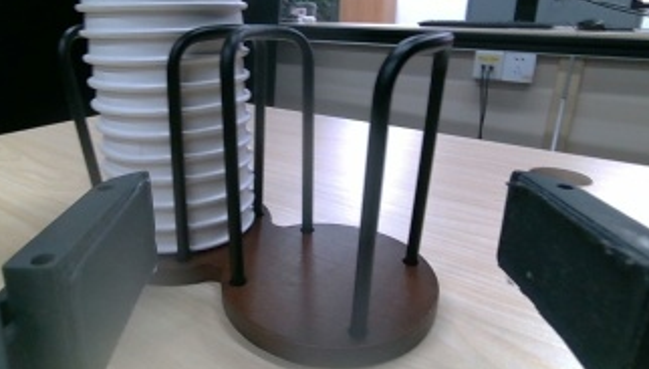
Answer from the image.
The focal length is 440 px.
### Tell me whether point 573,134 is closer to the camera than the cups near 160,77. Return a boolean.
False

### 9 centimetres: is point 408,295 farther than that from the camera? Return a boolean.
True

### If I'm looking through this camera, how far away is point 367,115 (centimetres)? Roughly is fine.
Roughly 166 centimetres

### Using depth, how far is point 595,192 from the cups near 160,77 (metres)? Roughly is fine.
Roughly 0.34 metres

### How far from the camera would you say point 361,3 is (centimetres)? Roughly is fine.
Roughly 424 centimetres

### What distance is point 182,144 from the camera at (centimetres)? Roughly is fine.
Roughly 20 centimetres

